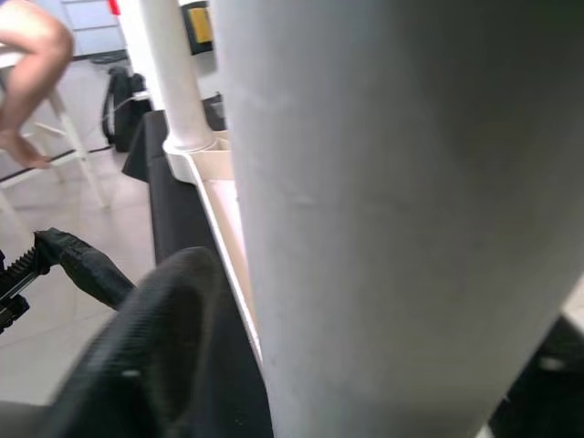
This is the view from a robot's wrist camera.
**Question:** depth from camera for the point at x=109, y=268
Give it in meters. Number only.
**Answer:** 0.201

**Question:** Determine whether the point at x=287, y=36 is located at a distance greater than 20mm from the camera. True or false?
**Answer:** true

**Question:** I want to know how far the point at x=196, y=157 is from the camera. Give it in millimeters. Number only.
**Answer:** 371

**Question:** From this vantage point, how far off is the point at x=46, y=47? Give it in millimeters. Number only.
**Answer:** 1080

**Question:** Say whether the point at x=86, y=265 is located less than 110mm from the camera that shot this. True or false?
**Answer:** false

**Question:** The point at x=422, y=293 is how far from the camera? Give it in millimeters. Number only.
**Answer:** 51

